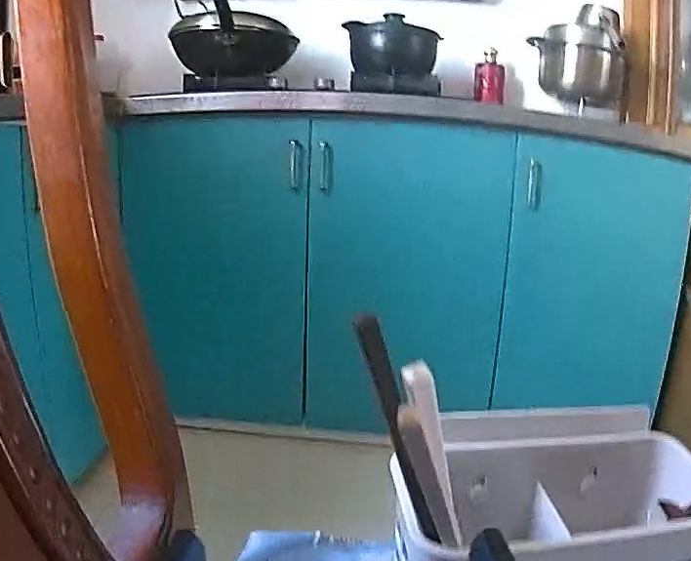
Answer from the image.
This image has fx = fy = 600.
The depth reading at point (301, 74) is 1.66 metres.
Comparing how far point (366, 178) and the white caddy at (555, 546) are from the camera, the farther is point (366, 178).
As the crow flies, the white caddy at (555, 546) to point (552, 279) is 1.16 metres.
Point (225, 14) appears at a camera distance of 1.24 metres.
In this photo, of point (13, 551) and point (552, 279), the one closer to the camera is point (13, 551).
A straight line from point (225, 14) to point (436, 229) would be 0.67 metres long.
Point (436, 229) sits 1.29 metres from the camera.
